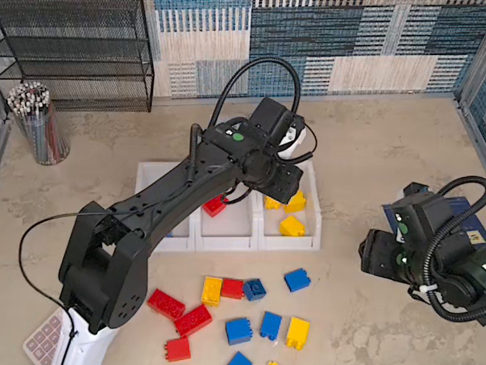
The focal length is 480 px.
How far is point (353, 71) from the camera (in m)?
1.22
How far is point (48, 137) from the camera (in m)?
1.05
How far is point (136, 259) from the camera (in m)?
0.52
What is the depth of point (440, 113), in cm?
120.4
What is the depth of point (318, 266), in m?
0.94
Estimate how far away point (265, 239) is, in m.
0.93
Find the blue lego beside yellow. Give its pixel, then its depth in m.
(271, 322), 0.872 m
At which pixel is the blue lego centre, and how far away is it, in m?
(238, 330), 0.861 m
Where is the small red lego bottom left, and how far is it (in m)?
(175, 349), 0.845 m
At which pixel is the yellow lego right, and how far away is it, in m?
(297, 330), 0.843 m
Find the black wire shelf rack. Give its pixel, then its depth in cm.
(77, 34), 111.2 cm
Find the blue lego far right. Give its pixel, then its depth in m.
(297, 280), 0.918 m
